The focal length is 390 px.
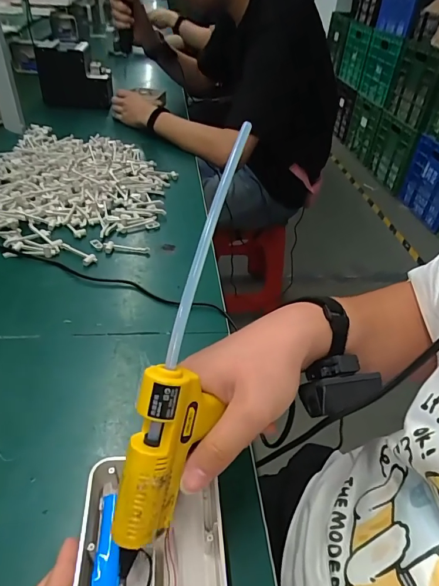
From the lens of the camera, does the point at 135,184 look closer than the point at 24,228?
No

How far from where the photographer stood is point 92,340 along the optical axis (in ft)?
1.518

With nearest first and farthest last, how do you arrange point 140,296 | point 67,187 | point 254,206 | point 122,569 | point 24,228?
point 122,569
point 140,296
point 24,228
point 67,187
point 254,206

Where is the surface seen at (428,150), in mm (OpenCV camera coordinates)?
(1195, -816, 2239)

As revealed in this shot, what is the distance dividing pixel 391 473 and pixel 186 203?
54.9 cm

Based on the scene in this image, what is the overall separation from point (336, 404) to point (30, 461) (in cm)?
26.9

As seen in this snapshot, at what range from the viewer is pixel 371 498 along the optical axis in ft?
1.148

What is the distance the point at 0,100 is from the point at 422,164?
2.238m

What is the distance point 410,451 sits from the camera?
286 mm

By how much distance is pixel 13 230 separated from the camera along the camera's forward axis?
0.599 meters

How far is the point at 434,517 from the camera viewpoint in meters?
0.294

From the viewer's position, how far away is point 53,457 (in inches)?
13.79

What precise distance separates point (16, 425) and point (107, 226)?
35.5 cm

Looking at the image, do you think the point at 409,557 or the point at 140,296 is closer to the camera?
the point at 409,557

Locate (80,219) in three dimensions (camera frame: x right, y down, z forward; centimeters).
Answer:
(-23.0, -12.1, 64.9)

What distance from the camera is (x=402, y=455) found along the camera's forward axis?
0.297 meters

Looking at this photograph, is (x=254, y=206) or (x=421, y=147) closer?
(x=254, y=206)

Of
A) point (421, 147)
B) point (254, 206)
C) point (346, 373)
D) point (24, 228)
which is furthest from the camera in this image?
point (421, 147)

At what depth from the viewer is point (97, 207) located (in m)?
0.670

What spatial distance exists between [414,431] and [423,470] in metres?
0.027

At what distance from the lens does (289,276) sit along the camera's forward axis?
1.851m

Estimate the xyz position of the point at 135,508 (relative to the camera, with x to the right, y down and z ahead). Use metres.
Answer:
(-0.053, 0.134, 0.245)

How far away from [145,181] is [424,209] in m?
2.106
